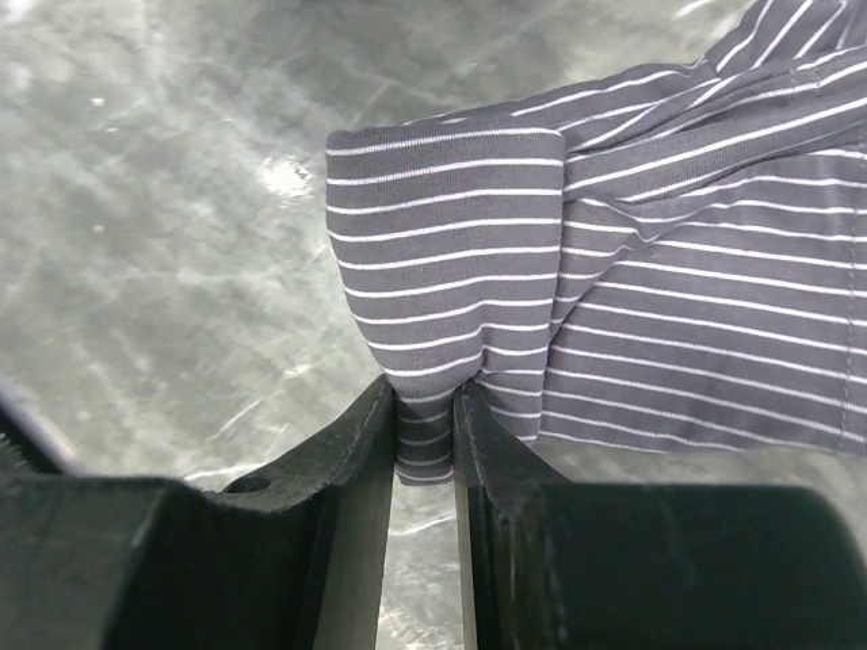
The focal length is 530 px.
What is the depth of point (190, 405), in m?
0.194
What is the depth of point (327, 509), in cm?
6.7
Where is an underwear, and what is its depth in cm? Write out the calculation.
Pixel: (610, 272)
Opposite edges: (594, 80), (617, 447)
Apparent size = √((617 - 594)² + (447 - 80)²) = 368 px
Real size ≈ 10.1 cm
Depth = focal length · real size / apparent size = 530 · 10.1 / 368 = 14.5 cm
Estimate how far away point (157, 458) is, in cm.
20.1
